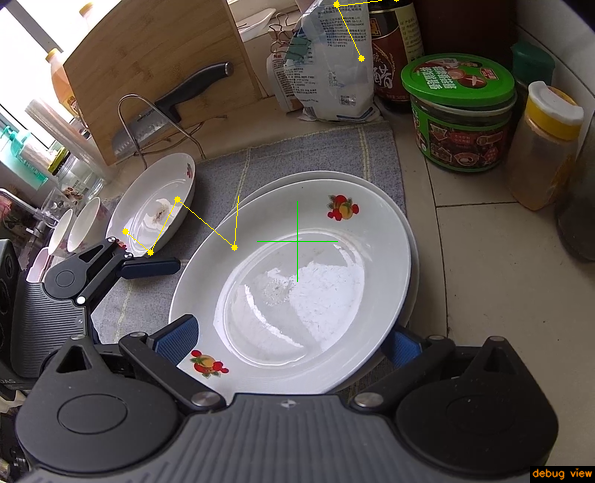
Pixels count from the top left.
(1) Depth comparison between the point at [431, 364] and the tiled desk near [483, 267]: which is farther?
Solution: the tiled desk near [483, 267]
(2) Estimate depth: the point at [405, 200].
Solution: about 22.2 centimetres
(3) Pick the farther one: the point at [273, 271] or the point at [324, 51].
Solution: the point at [324, 51]
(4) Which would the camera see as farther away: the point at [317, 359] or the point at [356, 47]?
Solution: the point at [356, 47]
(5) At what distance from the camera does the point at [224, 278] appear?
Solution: about 21.0 centimetres
